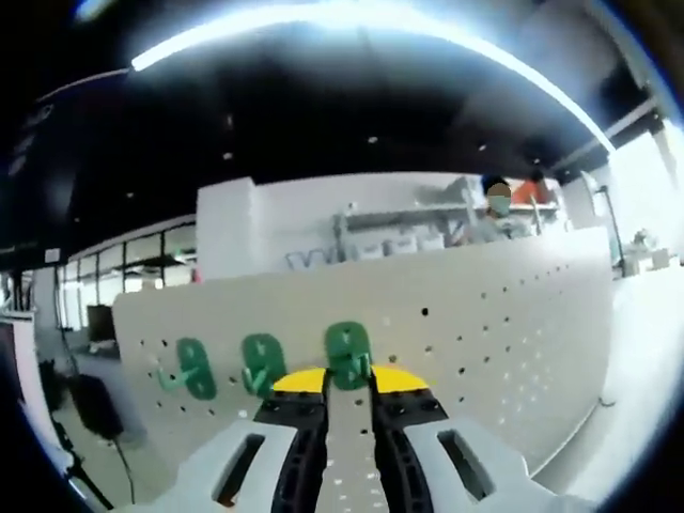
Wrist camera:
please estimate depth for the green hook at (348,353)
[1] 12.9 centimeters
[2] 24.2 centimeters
1
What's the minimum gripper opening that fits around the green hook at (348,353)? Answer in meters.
0.026 meters
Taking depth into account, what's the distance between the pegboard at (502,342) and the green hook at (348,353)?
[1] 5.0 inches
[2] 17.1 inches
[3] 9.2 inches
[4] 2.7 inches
1
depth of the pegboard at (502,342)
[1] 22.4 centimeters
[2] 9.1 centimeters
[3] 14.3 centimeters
3
